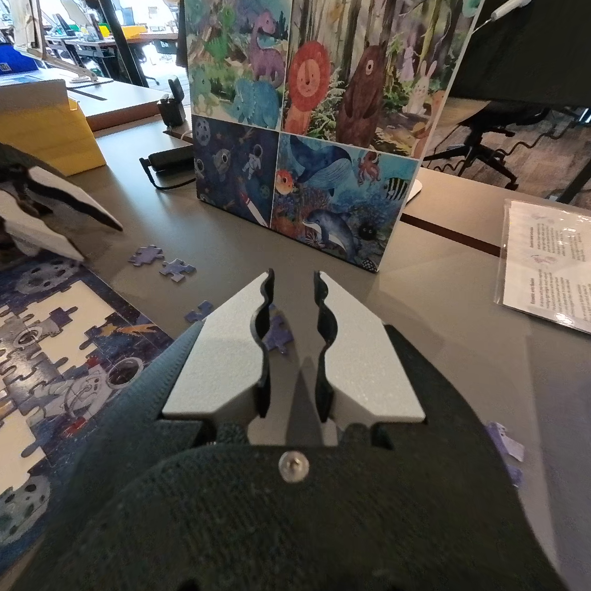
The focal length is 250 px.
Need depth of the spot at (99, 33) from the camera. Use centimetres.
I'd say 311.9 cm.

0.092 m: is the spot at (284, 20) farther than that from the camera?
Yes

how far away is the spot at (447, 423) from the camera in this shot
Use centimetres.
6.2 cm, roughly.

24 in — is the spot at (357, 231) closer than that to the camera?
Yes

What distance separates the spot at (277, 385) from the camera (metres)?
Roughly 0.195 m from the viewpoint.

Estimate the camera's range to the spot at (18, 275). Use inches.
11.4 in from the camera.

